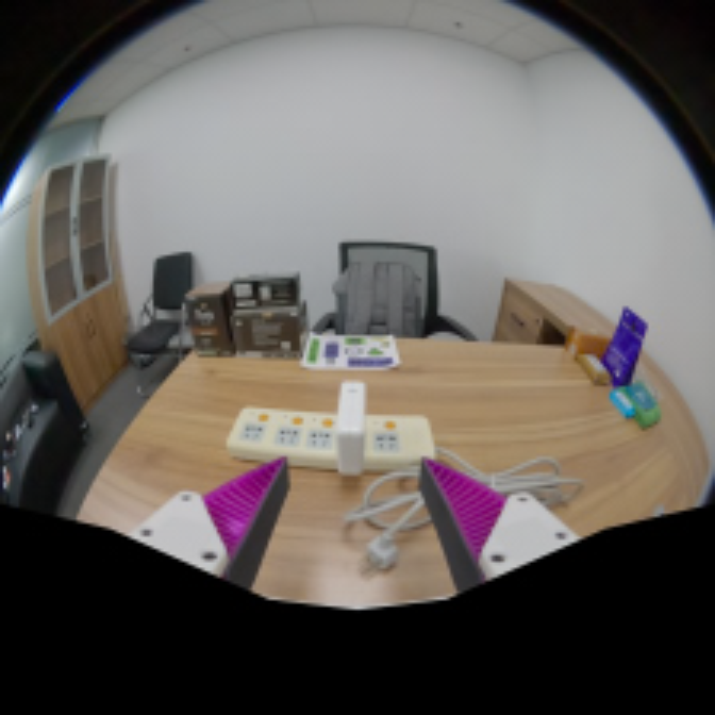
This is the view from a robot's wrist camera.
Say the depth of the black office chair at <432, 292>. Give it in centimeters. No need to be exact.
111 cm
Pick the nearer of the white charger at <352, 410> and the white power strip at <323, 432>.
The white charger
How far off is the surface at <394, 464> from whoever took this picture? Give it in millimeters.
317 mm
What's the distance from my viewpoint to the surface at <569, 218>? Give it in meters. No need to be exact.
1.10 m
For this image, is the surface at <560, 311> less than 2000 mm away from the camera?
Yes
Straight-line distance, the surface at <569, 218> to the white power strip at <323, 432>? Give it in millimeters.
1738 mm
